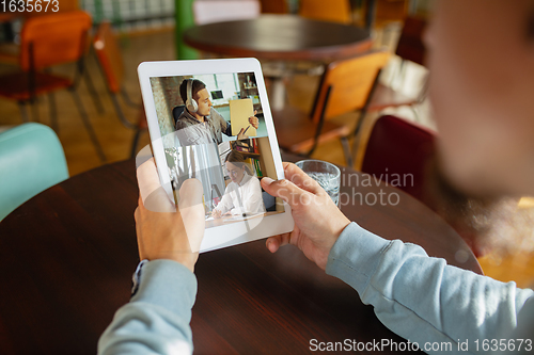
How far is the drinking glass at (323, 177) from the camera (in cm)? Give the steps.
Endpoints: (296, 162), (339, 204)
True size ~ 12.6 cm
Size in pixels = sqrt((339 - 296)**2 + (204 - 162)**2) = 60 px
Focal length ~ 360 px
Distance from the camera = focal length * true size / size in pixels = 360 * 12.6 / 60 = 75.6 cm
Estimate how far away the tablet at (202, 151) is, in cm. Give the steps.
Endpoints: (196, 59), (236, 245)
True size ~ 32.6 cm
Size in pixels = sqrt((236 - 196)**2 + (245 - 59)**2) = 190 px
Distance from the camera = focal length * true size / size in pixels = 360 * 32.6 / 190 = 61.8 cm
